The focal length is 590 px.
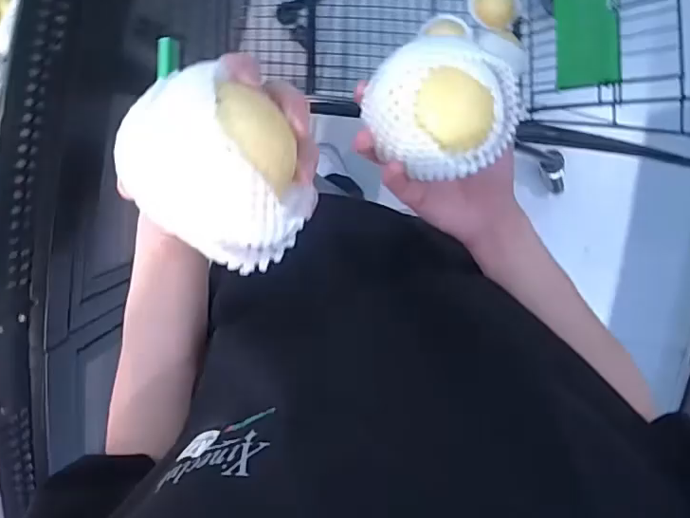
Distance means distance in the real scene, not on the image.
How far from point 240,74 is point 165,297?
0.586ft

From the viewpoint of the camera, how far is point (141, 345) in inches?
16.13

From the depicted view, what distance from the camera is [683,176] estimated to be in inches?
60.26

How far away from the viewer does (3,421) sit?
2.204 ft

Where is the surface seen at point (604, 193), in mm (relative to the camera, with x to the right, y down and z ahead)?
(745, -198, 1559)

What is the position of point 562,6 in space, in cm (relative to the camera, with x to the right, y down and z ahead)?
(38.5, -45.1, 91.2)

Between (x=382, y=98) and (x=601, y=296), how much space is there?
4.865 feet

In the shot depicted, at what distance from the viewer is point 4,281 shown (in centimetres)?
65.7

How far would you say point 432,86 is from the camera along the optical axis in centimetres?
36.6

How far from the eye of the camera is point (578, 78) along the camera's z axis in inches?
35.12

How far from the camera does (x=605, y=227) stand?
157.9 centimetres

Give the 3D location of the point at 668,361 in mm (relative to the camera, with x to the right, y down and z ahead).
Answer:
(1035, 305, 1633)

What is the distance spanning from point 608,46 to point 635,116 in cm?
12.4

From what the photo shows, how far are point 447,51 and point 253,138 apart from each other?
0.547ft

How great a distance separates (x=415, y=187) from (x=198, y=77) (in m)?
0.216

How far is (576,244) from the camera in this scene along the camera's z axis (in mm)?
1576

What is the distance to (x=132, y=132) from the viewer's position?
11.12 inches
